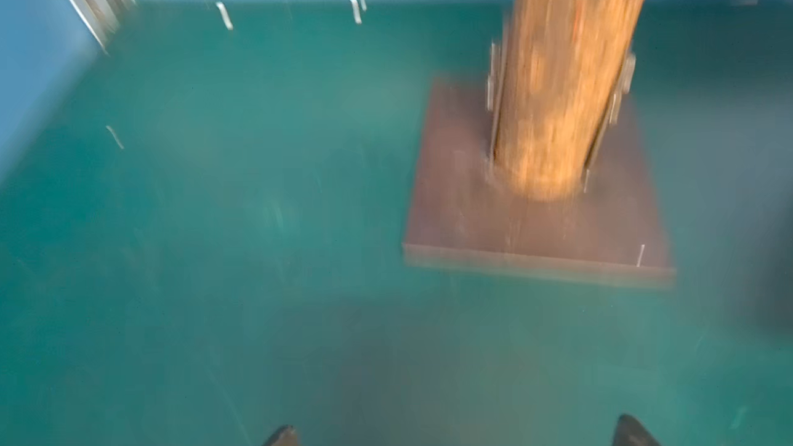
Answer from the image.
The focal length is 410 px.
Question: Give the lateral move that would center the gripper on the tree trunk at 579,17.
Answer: 1.9 in right

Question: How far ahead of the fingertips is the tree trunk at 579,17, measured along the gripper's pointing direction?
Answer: Approximately 4.2 in

